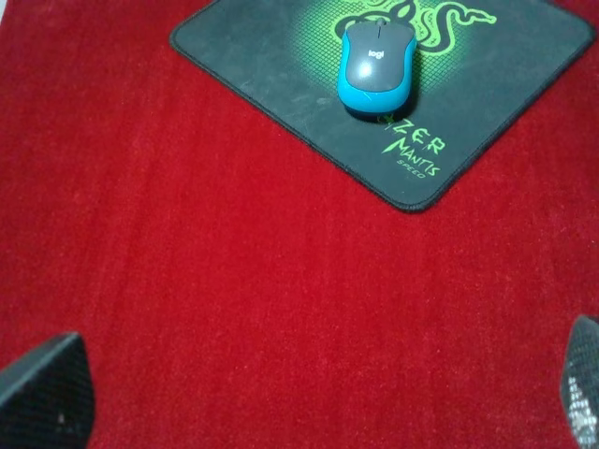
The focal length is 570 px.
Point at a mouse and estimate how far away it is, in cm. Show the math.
Location: (376, 65)
Edges: (370, 114), (381, 20)
Span in pixels = √((381 − 370)² + (114 − 20)²) = 95 px
Actual span ≈ 7.6 cm
Distance from the camera = focal length × actual span / span in pixels = 570 × 7.6 / 95 = 45.6 cm
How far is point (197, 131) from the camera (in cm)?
44.0
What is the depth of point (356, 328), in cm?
35.6
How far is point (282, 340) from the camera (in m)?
0.354
